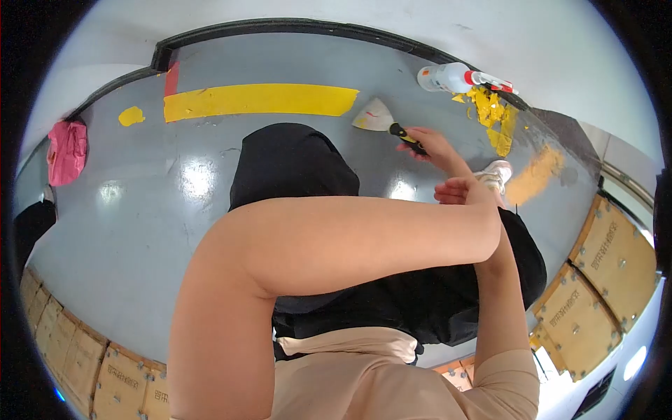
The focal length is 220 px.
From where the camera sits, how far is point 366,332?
1.030ft

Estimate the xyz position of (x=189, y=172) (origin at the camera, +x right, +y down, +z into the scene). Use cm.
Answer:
(-44.9, -14.7, 49.2)

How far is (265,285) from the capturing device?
0.410 feet

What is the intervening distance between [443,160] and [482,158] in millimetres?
375

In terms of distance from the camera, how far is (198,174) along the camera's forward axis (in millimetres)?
497

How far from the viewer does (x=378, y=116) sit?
464 millimetres

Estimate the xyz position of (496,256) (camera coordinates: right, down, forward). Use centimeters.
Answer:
(23.5, 5.1, 26.6)

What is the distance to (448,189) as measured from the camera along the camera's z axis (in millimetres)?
272

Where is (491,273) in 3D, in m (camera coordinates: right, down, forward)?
(0.224, 0.075, 0.264)

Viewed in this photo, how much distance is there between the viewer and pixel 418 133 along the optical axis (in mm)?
405

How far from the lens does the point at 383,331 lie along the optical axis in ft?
1.057

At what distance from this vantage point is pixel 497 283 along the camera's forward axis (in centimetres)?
24.8

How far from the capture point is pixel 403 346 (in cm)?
33.0
